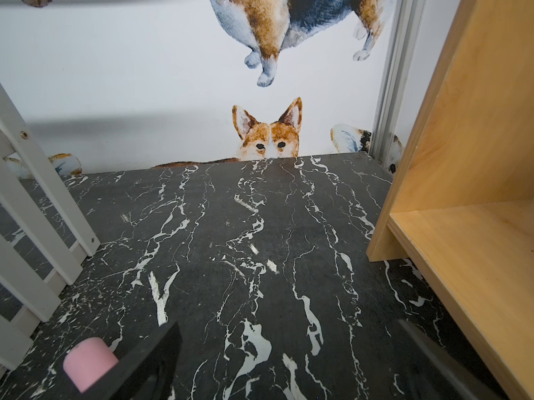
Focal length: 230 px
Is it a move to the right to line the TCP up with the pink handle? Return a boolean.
false

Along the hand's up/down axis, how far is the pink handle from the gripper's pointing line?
down 3.3 inches

